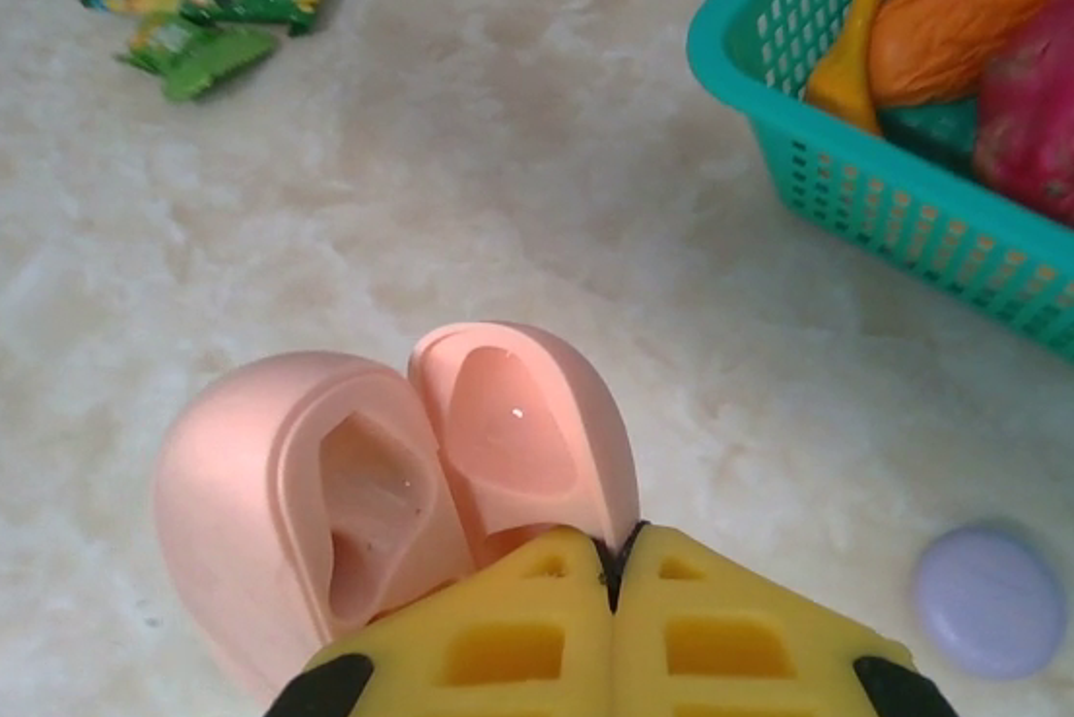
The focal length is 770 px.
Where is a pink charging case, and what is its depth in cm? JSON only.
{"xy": [333, 488], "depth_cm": 8.3}
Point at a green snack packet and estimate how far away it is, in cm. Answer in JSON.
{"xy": [181, 51], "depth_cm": 42.6}
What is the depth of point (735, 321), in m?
0.34
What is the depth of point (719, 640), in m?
0.07
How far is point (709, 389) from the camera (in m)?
0.32
